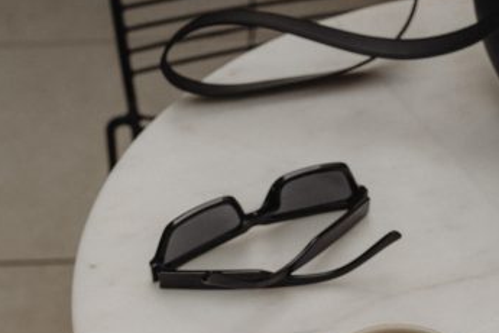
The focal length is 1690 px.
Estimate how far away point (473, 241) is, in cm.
99.8
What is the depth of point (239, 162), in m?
1.059
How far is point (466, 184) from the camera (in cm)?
103.5
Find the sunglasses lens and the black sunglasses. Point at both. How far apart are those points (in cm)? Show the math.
Sunglasses lens: pixel (201, 230), depth ≈ 98.6 cm
Black sunglasses: pixel (272, 209), depth ≈ 100.3 cm
Offset in the image plane ≈ 4.4 cm
Depth offset = 100.3 - 98.6 = 1.7 cm
Total distance = sqrt(offset in the image plane^2 + depth offset^2) = sqrt(4.4^2 + 1.7^2) = 4.7 cm
